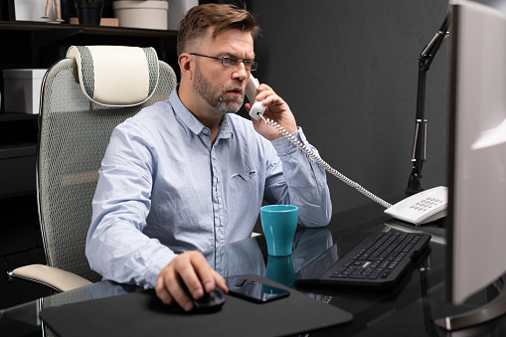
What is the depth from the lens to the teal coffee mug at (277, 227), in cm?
122.8
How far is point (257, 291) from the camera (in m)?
0.966
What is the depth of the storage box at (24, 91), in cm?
263.5
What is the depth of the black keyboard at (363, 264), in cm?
110.4
